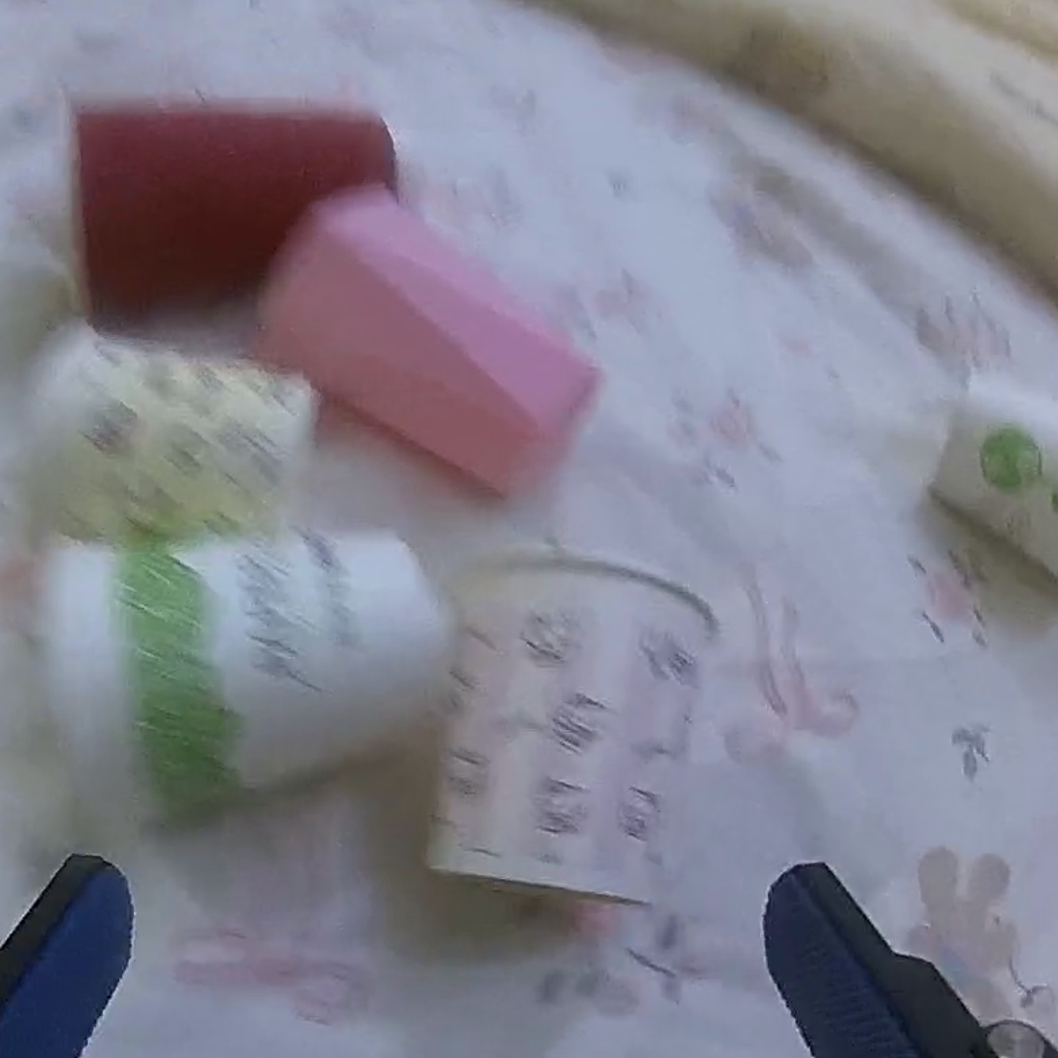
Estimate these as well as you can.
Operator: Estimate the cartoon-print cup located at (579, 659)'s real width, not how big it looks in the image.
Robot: 5.3 cm
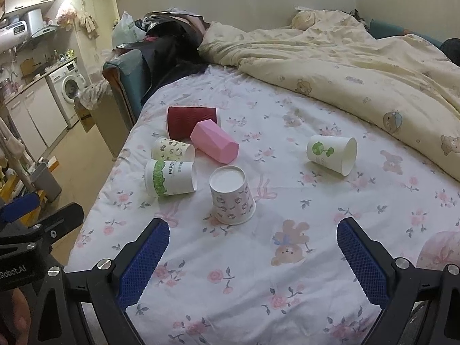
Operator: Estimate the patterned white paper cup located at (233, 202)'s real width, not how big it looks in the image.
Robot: 5.5 cm
